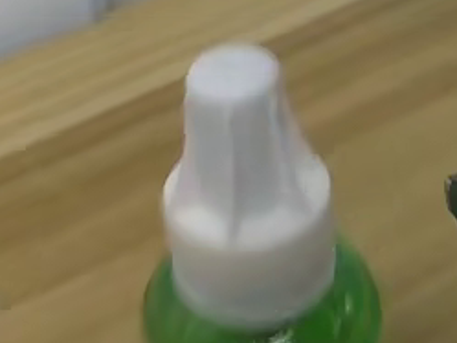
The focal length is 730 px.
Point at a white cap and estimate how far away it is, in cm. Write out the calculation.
Pixel: (245, 195)
Edge pixels: (164, 195), (330, 178)
Span in pixels = √((330 - 164)² + (195 - 178)²) = 167 px
Real span ≈ 2.3 cm
Distance = focal length × real span / span in pixels = 730 × 2.3 / 167 = 10.1 cm
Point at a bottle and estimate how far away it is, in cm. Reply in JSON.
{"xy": [261, 314], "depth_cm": 10.7}
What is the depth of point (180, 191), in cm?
10.1
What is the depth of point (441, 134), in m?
0.197
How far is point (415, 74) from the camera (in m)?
0.215
